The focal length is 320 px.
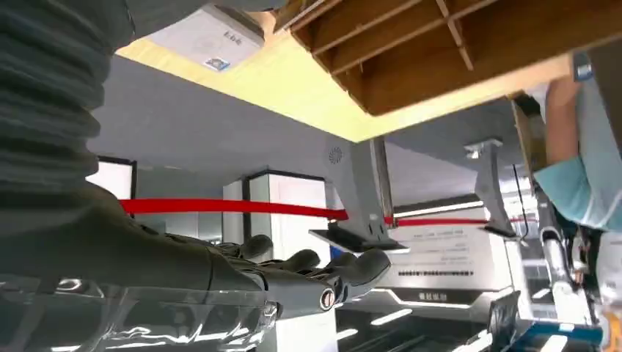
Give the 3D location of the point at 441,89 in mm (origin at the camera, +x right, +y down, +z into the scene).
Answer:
(112, -77, 273)

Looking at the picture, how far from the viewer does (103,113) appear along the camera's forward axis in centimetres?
219.2

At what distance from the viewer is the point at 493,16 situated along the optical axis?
260 millimetres

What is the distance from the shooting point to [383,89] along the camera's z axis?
0.311 metres

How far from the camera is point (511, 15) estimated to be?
0.825 ft

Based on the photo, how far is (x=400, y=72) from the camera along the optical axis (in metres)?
0.303

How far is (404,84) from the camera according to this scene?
0.297 meters

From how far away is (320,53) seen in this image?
0.276m

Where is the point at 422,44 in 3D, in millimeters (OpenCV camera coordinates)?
(104, -125, 294)

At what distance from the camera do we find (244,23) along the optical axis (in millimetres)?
347

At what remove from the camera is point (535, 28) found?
9.42 inches
